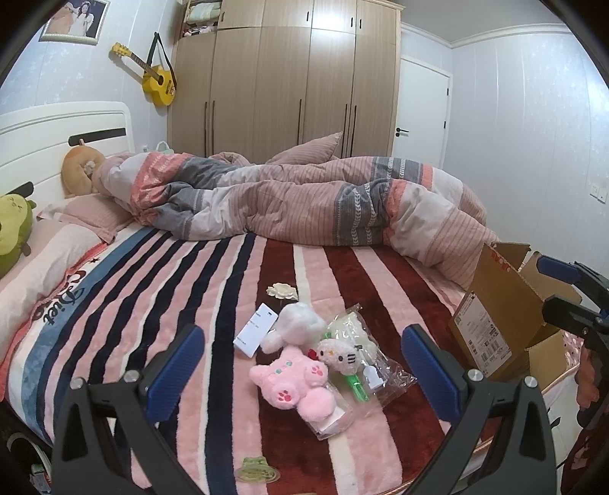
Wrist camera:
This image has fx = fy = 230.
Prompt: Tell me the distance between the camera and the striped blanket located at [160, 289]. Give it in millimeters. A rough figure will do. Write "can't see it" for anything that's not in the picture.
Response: around 413 millimetres

